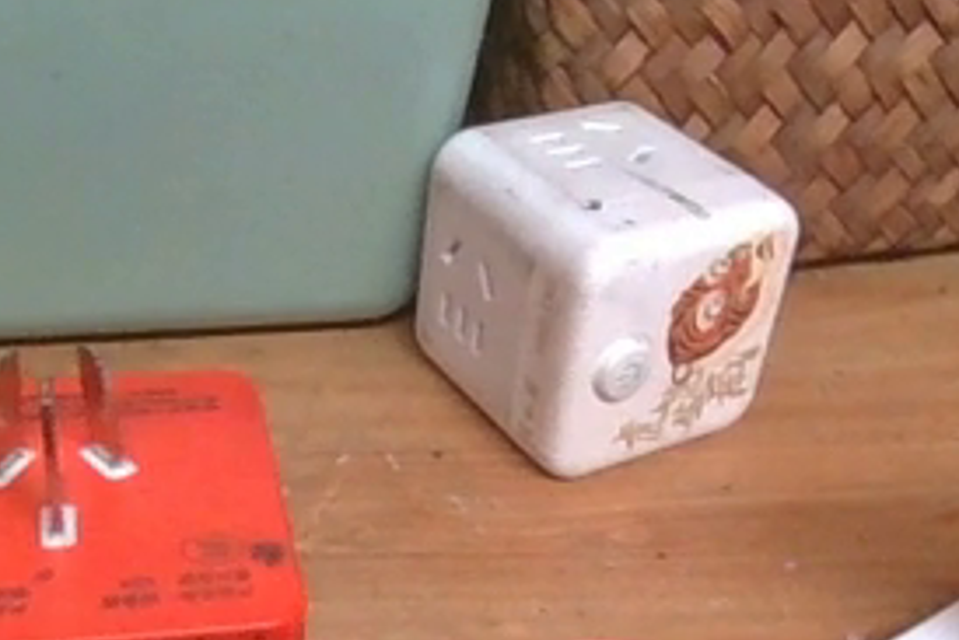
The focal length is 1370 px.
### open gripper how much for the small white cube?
Close to 76 mm.

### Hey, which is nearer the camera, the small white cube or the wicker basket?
The small white cube, I think.

